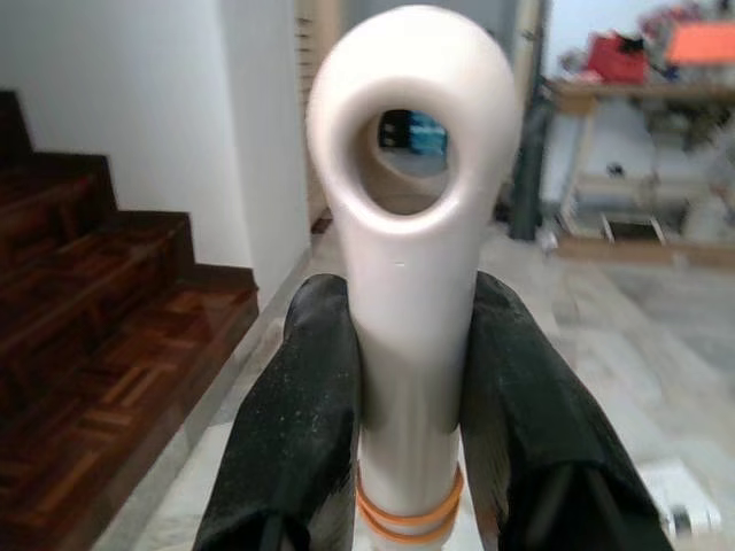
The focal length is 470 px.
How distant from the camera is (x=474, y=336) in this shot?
79 mm

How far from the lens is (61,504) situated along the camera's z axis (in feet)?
2.606

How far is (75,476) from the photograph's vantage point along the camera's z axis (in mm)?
824

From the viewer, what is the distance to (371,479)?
0.091 meters

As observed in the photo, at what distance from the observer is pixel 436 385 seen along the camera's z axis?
0.079 meters

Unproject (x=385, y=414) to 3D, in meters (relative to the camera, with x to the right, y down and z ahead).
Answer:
(0.003, 0.024, 0.081)

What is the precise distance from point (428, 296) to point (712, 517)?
45.55 inches

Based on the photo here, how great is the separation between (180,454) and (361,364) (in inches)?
43.45

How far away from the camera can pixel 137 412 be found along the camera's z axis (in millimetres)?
937

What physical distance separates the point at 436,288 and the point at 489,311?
0.057 ft

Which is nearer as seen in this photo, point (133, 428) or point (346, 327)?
point (346, 327)

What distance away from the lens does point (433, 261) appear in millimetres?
65

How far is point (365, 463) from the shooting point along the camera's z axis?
0.088 metres

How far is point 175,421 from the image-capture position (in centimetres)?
100.0

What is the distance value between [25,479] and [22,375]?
0.207 meters

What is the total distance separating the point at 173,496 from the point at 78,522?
205 mm

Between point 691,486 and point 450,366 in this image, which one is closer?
point 450,366

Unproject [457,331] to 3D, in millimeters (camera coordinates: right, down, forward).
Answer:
(14, 9, 75)

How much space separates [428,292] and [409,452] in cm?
3.5

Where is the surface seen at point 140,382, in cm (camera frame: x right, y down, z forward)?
(-49.5, 23.5, 101.3)

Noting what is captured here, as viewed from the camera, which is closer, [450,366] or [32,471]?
[450,366]
